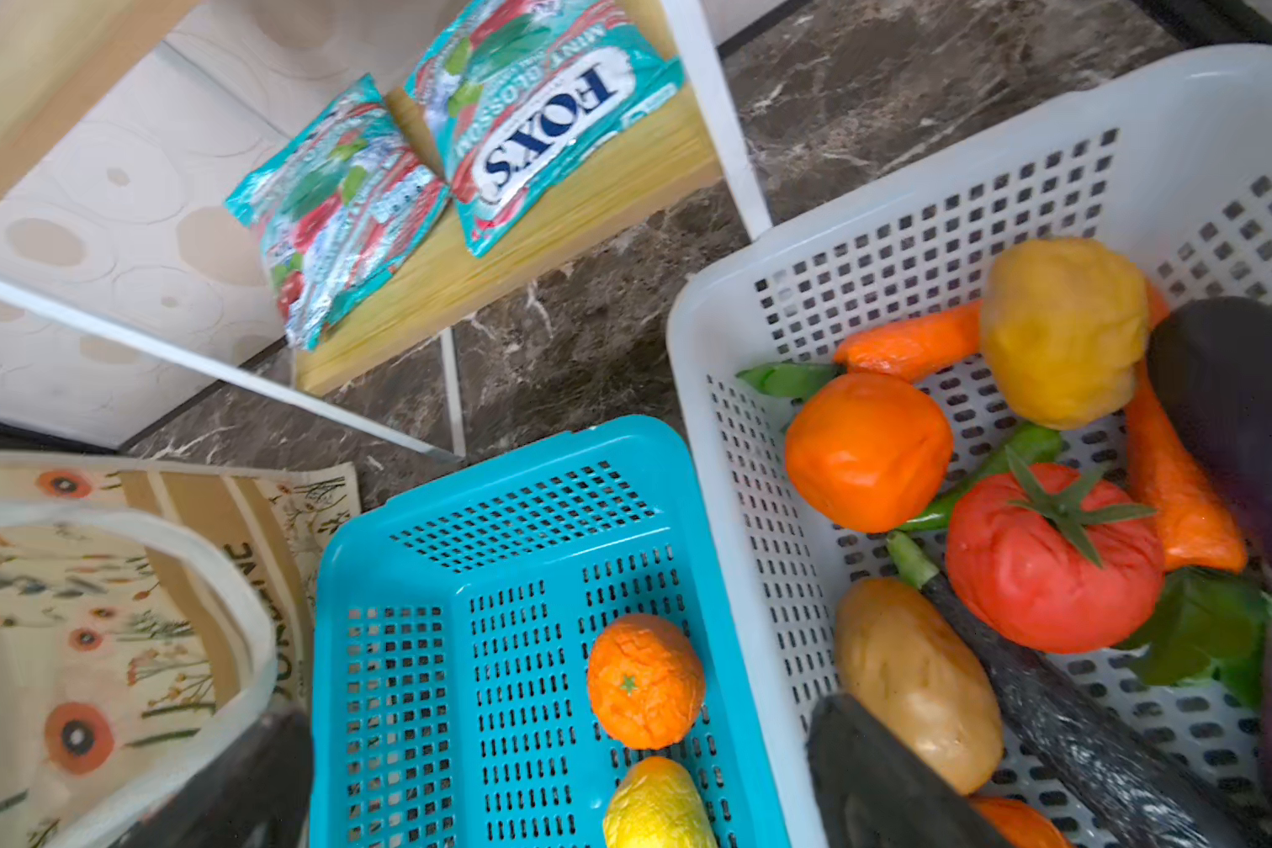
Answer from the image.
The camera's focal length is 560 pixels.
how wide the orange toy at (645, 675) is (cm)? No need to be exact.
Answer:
6cm
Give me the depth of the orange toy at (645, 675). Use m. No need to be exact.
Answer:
0.31m
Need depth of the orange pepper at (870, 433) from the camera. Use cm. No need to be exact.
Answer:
27cm
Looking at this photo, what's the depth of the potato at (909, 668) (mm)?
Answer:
245mm
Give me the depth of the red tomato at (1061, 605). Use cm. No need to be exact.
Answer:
22cm
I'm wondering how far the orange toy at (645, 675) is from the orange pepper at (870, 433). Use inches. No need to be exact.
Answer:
7in
